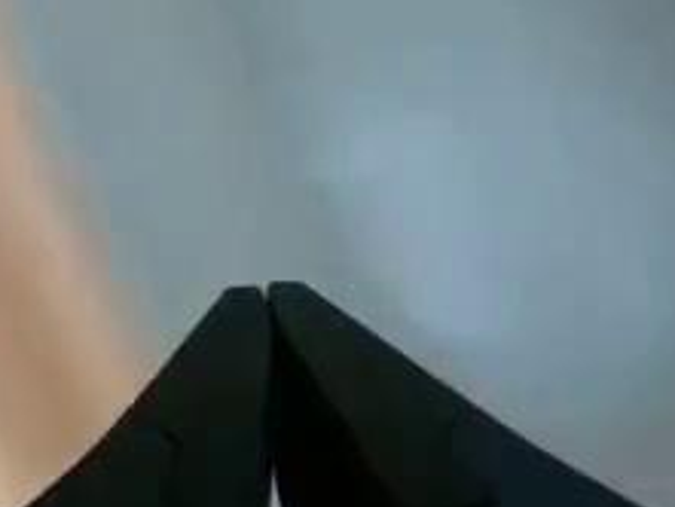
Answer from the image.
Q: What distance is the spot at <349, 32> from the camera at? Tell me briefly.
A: Depth: 206 mm.
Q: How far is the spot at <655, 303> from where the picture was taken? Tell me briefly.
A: Roughly 219 mm.
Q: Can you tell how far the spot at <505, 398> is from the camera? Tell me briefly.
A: Depth: 232 mm.
